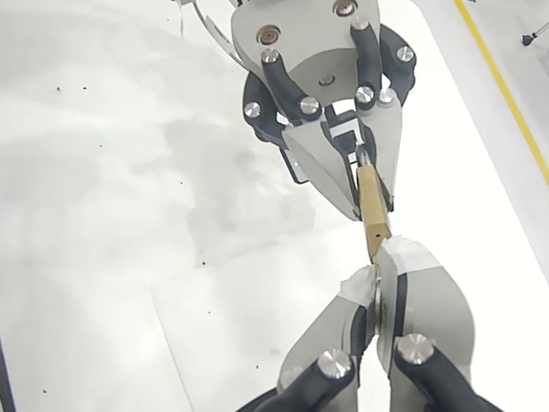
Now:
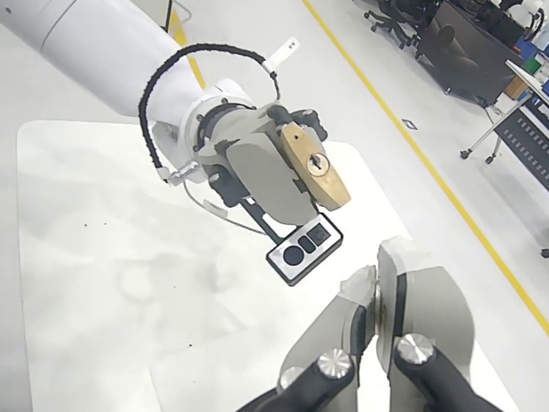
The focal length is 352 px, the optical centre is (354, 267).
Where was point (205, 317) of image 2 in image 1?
[224, 226]
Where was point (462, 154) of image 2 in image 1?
[524, 39]
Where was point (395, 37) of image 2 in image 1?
out of view
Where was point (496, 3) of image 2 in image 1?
out of view
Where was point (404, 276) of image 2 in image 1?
moved
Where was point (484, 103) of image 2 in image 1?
out of view
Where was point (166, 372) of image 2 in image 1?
[174, 298]
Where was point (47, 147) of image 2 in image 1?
out of view
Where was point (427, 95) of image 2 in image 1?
out of view
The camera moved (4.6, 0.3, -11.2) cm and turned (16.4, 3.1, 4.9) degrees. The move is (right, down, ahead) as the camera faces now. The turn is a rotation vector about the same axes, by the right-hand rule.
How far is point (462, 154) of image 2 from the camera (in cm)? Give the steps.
In image 1: (524, 39)
Lens distortion: too large to triangulate
Depth ≈ 317.0 cm
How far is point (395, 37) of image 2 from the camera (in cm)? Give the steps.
In image 1: out of view, so can't triangulate
Depth ≈ 467.9 cm
